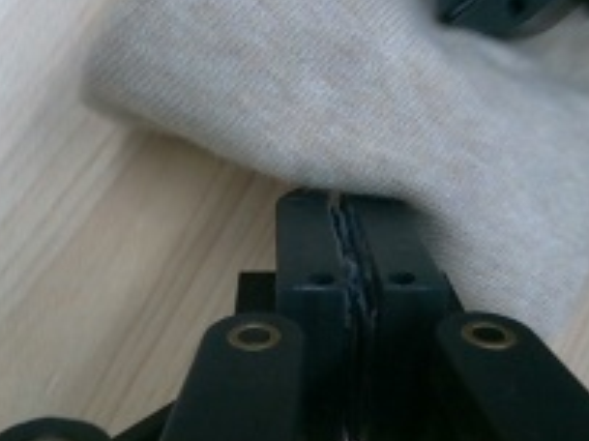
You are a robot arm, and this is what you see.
From the camera's viewpoint, the closer of the surface at (161, 143) and the fabric seen at (329, 59) is the fabric seen at (329, 59).
A string stretched from the fabric seen at (329, 59) to the surface at (535, 288) would measure 4.4 centimeters.
Comparing the surface at (82, 105) with the surface at (277, 372), the object at greater depth is the surface at (82, 105).
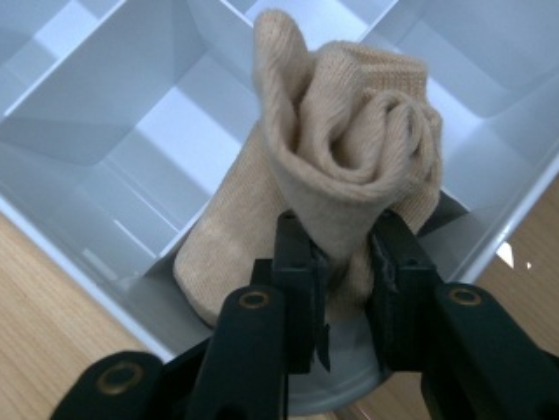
From the camera's viewpoint, the closer of the surface at (67, 212) and the surface at (39, 314) is the surface at (67, 212).
A string stretched from the surface at (25, 177) to the surface at (505, 144) would measure 15.5 centimeters.
Comparing the surface at (476, 275) with the surface at (25, 177), the object at greater depth is the surface at (25, 177).
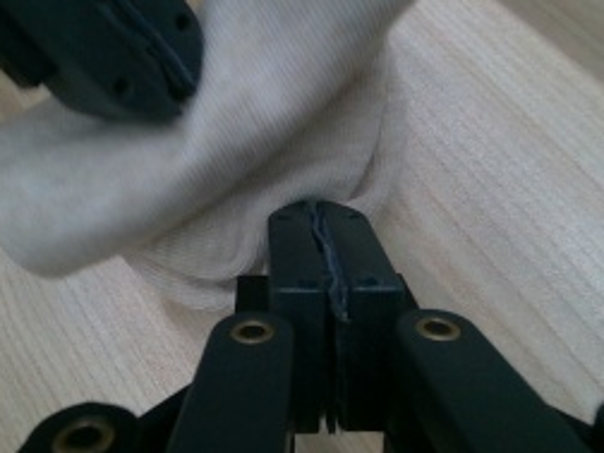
From the camera's viewpoint, the closer of the beige sock seen at (240, 125) and the wooden table seen at (576, 185) is the beige sock.
A string stretched from the beige sock seen at (240, 125) to the wooden table seen at (576, 185) would measure 7.8 centimeters.
Comparing the surface at (236, 435) with the surface at (70, 252), the object at greater depth is the surface at (70, 252).
